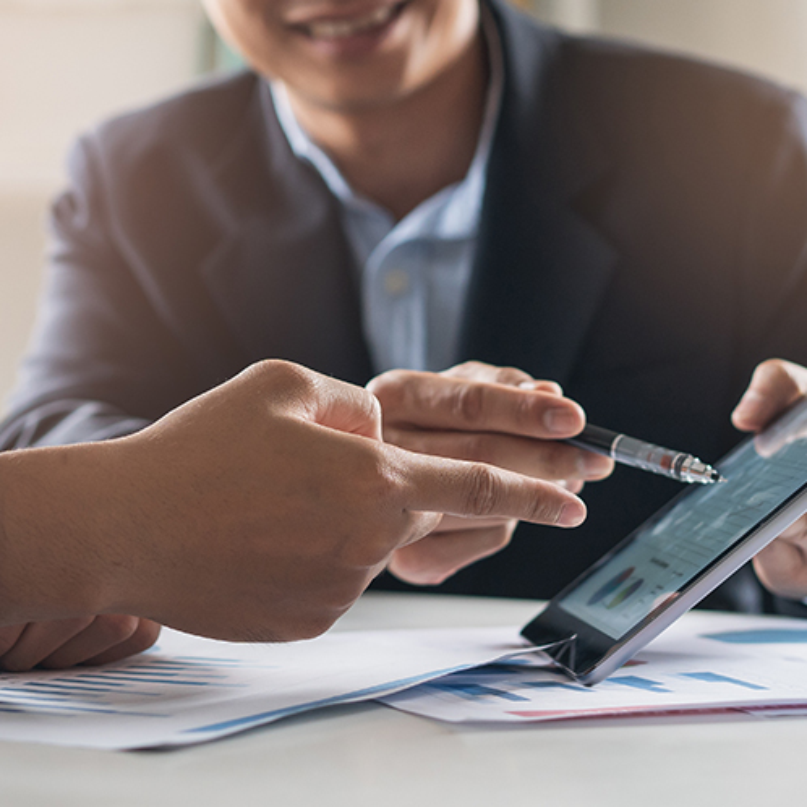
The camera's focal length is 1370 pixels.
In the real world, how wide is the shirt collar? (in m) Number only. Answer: 0.137
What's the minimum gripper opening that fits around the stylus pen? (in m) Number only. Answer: 0.012
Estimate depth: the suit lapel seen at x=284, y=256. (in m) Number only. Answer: 0.971
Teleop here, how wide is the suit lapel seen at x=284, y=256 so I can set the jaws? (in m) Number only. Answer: 0.101
